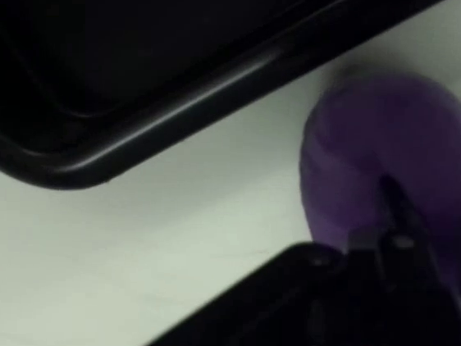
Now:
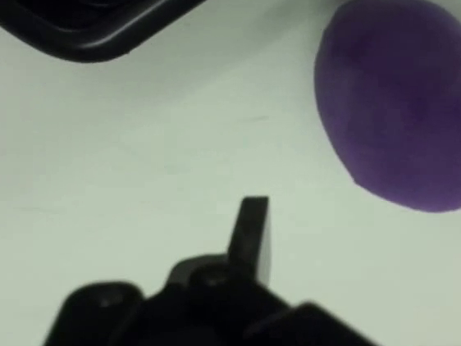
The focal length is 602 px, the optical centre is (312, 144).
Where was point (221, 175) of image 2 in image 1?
hidden
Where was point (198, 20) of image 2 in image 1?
[196, 139]
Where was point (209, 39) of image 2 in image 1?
[207, 160]
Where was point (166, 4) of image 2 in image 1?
[156, 130]
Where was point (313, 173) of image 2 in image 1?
hidden
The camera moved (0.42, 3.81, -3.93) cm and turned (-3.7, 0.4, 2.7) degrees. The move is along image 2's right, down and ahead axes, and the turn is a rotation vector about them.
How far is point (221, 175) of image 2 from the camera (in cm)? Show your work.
Same point in image 1: hidden, so can't triangulate
Depth by eye ≈ 28.2 cm
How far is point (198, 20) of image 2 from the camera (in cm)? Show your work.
Same point in image 1: (196, 139)
Lens distortion: small
With the camera's turn undone = (196, 139) rotated by (3.7, -0.4, -2.7) degrees = (190, 106)
Disparity in y = 106 - 20 = 86 px
Pixels from centre = 106 - 144 = -38 px
Depth = (focal length · move down - pixels from centre · move ahead) / disparity = (602 · 3.81 - (-38) · (-3.93)) / 86 = (2293.62 - 149.34) / 86 = 2144.28 / 86 = 24.9 cm
